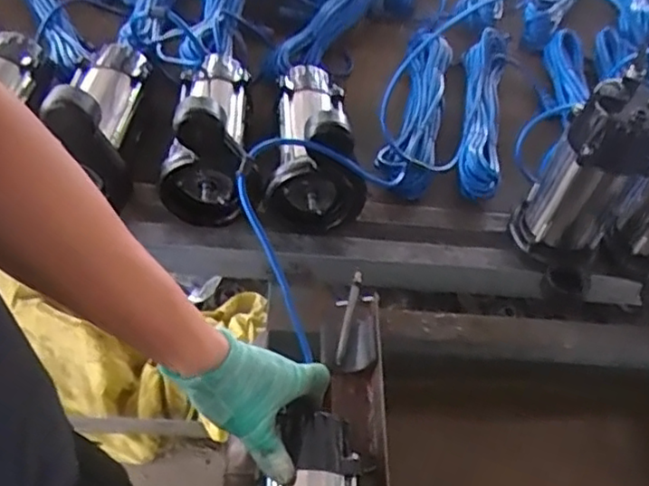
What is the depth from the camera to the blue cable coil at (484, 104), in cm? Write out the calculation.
Opposite edges: (487, 27), (476, 201)
Actual size parallel to the image plane ≈ 26.3 cm
Size in the image = √((487 - 476)² + (201 - 27)²) = 174 px
Focal length ≈ 640 px
Depth = focal length · actual size / size in the image = 640 · 26.3 / 174 = 96.7 cm
